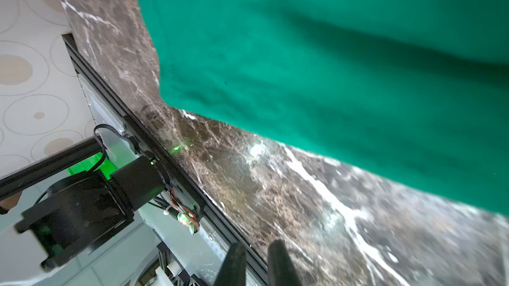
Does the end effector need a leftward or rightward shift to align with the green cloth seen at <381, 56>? That's right.
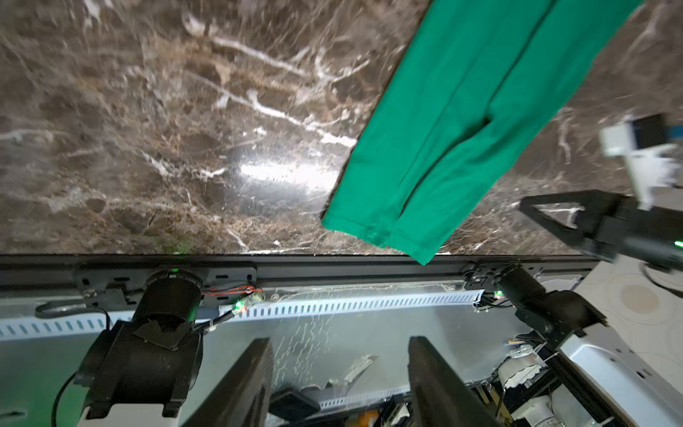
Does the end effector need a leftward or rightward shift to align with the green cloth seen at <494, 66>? That's right.
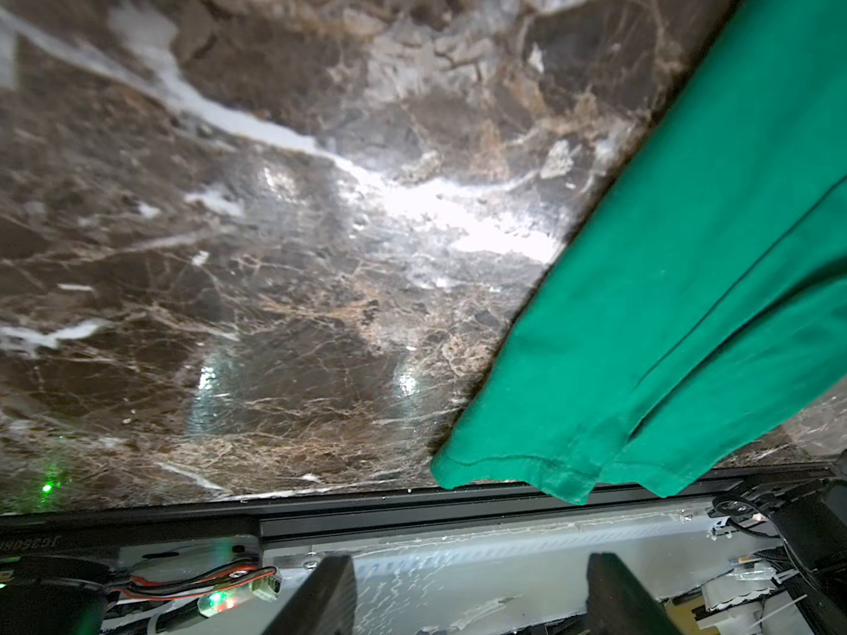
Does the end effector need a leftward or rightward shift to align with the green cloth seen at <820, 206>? That's right.
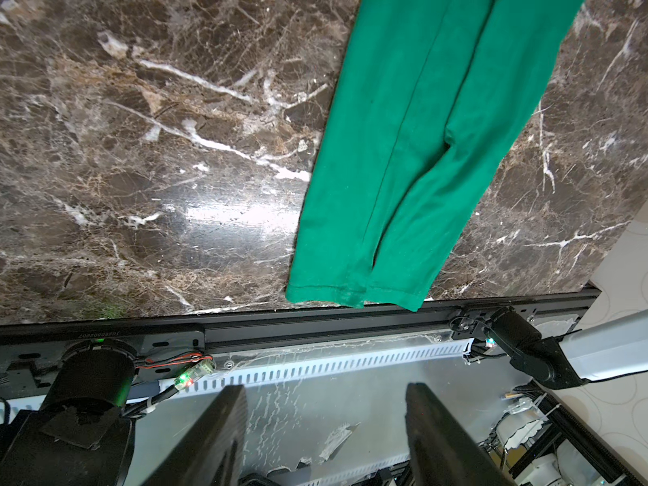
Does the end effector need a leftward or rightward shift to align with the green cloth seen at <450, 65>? That's right.
